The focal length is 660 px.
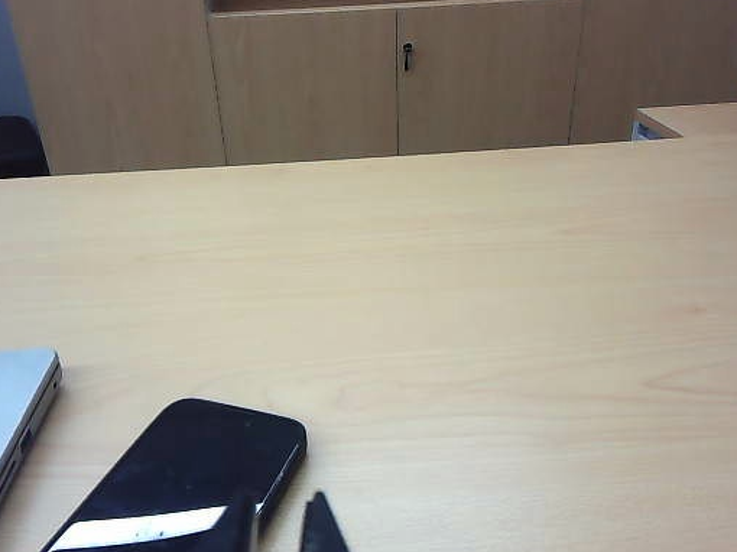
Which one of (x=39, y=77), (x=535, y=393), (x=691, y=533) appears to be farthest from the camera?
(x=39, y=77)

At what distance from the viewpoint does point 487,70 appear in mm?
1860

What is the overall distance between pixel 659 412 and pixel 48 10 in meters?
1.818

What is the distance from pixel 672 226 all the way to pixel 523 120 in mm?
1469

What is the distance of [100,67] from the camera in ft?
5.758

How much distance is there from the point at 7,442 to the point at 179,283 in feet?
0.635

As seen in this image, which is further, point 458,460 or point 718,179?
point 718,179

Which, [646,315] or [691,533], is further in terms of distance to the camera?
[646,315]

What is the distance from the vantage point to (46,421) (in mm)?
354

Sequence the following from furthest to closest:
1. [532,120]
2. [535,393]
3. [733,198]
[532,120]
[733,198]
[535,393]

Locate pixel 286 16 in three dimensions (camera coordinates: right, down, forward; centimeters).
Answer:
(-21.8, -69.3, 173.9)

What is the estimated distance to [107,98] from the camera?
1798 mm

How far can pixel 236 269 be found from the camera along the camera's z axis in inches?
19.75

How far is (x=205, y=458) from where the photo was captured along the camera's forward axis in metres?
0.308

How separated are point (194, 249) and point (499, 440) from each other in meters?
0.307

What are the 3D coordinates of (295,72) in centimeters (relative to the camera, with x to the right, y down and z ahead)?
(-20.3, -56.5, 181.2)

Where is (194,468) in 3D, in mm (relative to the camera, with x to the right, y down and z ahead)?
(-80, 89, 303)

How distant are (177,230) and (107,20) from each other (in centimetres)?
139.6

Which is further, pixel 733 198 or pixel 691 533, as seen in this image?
pixel 733 198

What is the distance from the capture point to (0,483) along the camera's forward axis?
0.300 m

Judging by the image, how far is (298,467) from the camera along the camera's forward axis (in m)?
0.319

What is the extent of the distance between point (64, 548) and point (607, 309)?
1.116 ft

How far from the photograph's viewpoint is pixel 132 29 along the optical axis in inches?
67.65
